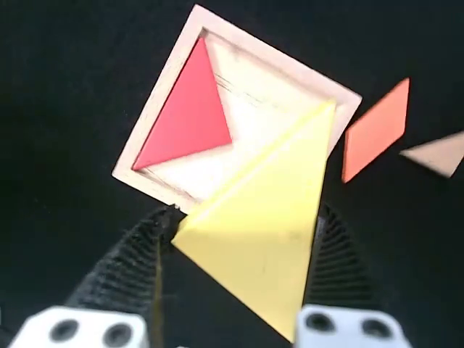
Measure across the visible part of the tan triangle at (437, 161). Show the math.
Physical span ≈ 2.3 cm
Edges: (431, 141), (441, 175)
Apparent span = √((441 - 431)² + (175 - 141)²) = 35 px
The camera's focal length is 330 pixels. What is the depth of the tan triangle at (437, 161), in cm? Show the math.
Distance from the camera = focal length × physical span / apparent span = 330 × 2.3 / 35 = 21.7 cm
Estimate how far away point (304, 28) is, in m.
0.212
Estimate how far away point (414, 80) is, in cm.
21.7
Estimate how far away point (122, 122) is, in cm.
21.9
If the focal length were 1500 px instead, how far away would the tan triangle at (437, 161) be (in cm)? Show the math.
Distance from the camera = focal length × physical span / apparent span = 1500 × 2.3 / 35 = 98.6 cm
